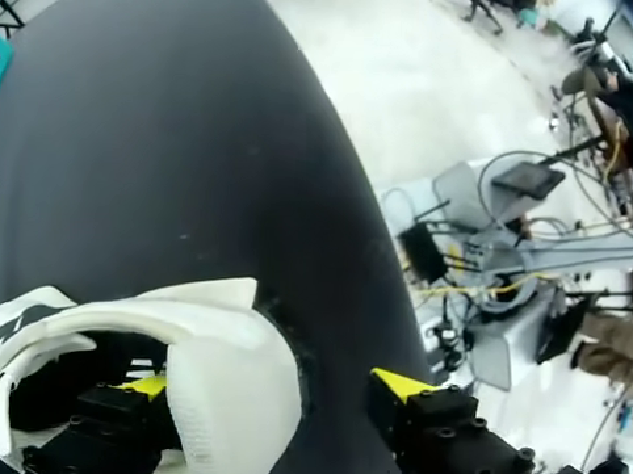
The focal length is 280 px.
* **the spot at pixel column 405, row 91 z distance from camera (cm):** 115
* **the spot at pixel column 247, row 365 depth value (cm):** 9
* **the spot at pixel column 413, row 311 camera distance (cm):** 18
